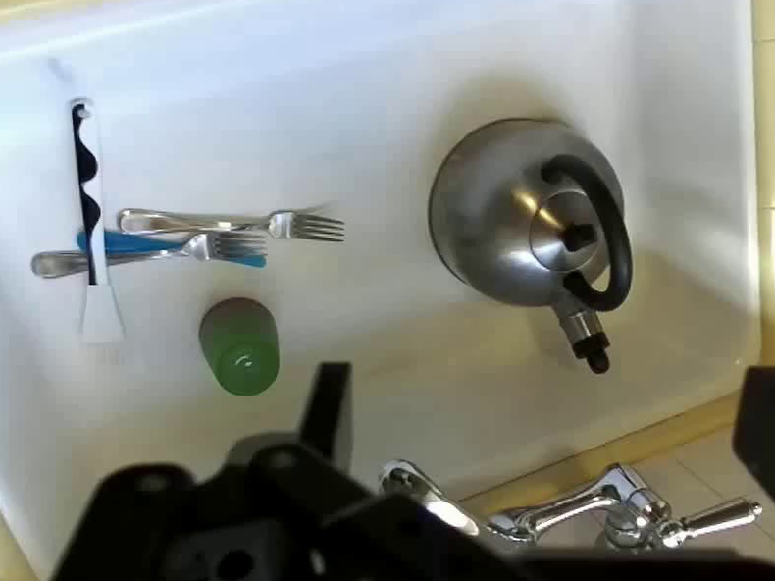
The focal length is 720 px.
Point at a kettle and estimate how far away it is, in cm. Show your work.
Location: (525, 208)
Opposite edges: (501, 301), (602, 155)
Apparent size = sqrt((602 - 501)**2 + (301 - 155)**2) = 178 px
Real size ~ 17.5 cm
Depth = focal length * real size / apparent size = 720 * 17.5 / 178 = 70.8 cm
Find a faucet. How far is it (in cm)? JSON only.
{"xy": [643, 527], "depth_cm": 54.9}
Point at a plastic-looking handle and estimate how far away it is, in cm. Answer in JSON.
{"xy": [569, 166], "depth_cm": 60.7}
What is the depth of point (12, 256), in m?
0.657
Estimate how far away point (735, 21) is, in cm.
64.3
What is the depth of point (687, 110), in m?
0.723
